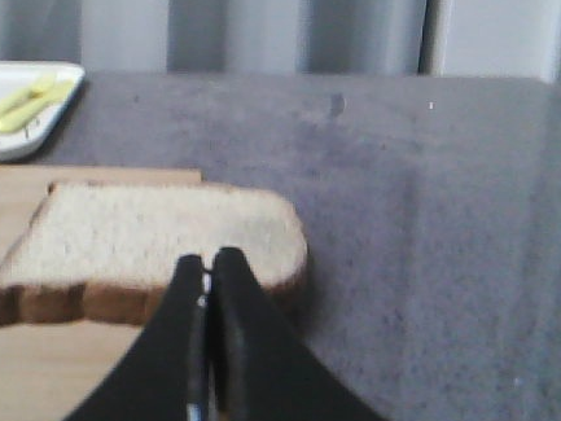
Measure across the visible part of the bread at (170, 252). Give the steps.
Actual span: about 13.6 cm
Opposite edges: (6, 254), (305, 251)
Span in pixels = sqrt((305 - 6)^2 + (254 - 251)^2) = 299 px
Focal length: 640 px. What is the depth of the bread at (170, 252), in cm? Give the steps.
Distance from the camera = focal length * actual span / span in pixels = 640 * 13.6 / 299 = 29.1 cm
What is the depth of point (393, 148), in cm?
51.8
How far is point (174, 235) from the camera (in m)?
0.31
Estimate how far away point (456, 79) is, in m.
0.73
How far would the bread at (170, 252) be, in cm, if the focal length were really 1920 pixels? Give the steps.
Distance from the camera = focal length * actual span / span in pixels = 1920 * 13.6 / 299 = 87.3 cm
